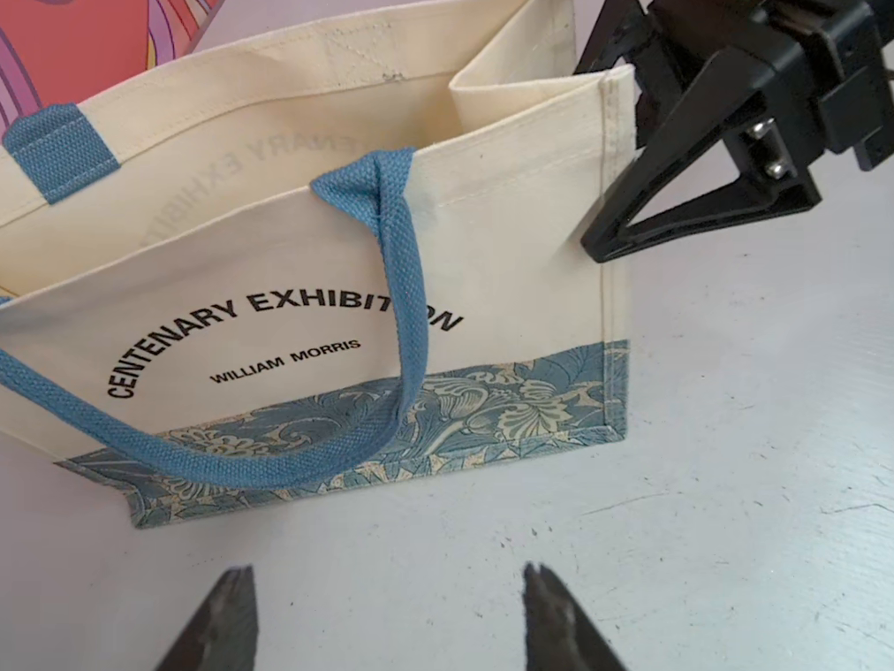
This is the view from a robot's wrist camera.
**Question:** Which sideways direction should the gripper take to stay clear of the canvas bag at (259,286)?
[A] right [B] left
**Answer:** A

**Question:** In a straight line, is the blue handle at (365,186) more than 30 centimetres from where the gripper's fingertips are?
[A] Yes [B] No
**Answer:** B

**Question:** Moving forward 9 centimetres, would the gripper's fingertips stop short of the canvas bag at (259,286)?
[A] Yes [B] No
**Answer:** A

